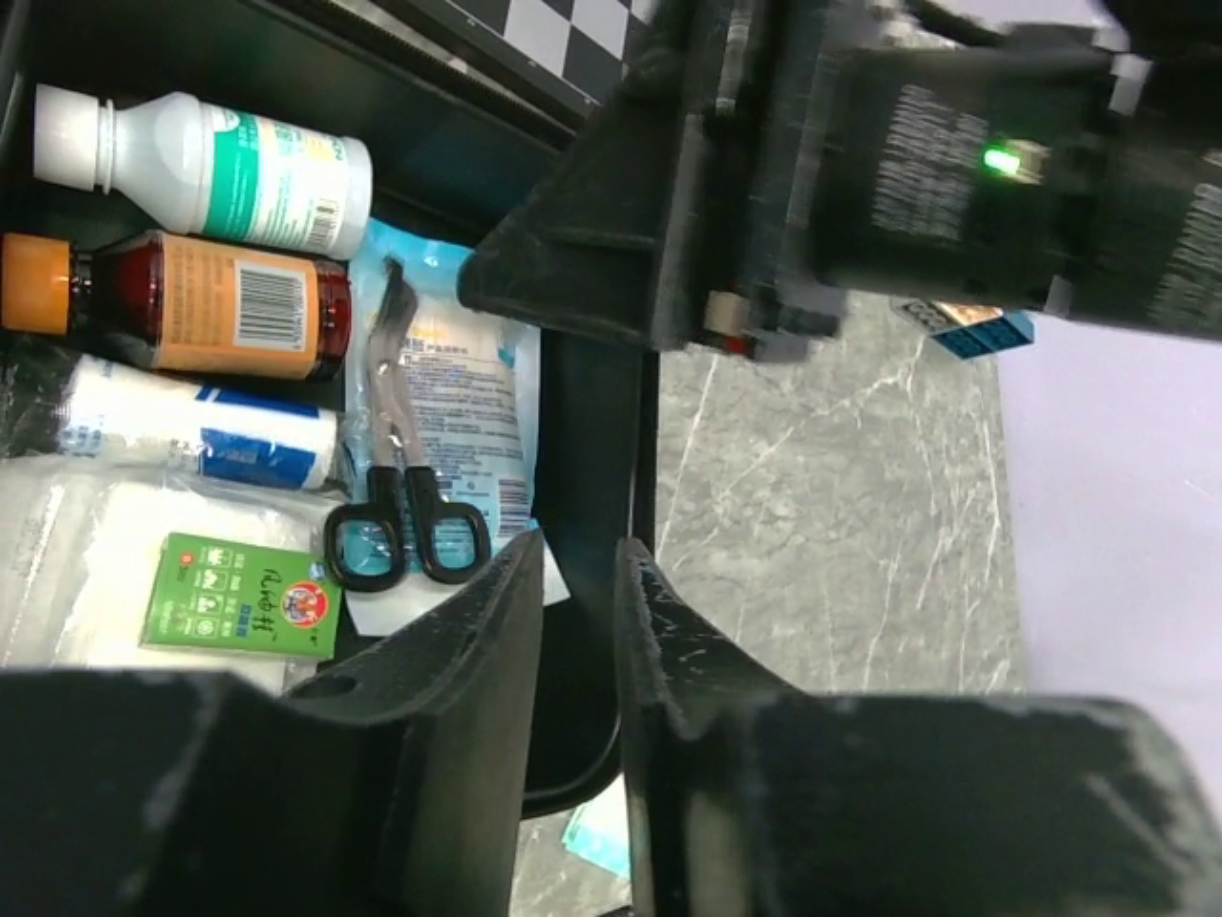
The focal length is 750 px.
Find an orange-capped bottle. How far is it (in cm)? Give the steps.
Position in the image: (159, 300)
Edge pixels: (170, 370), (179, 237)
Size in the image = √((179 − 170)² + (370 − 237)²) = 133 px
Physical size ≈ 4.3 cm
Depth = focal length × physical size / size in the image = 750 × 4.3 / 133 = 24.2 cm
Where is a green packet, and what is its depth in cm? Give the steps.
Position in the image: (226, 597)
Edge pixels: (153, 587), (338, 615)
Size in the image = √((338 − 153)² + (615 − 587)²) = 187 px
Physical size ≈ 5.8 cm
Depth = focal length × physical size / size in the image = 750 × 5.8 / 187 = 23.3 cm
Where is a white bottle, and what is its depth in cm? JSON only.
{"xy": [210, 170], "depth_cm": 24.4}
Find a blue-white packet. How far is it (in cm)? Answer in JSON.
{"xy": [468, 362], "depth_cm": 32.9}
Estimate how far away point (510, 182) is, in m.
0.32
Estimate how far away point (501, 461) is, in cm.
32.3
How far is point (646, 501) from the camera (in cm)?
30.1
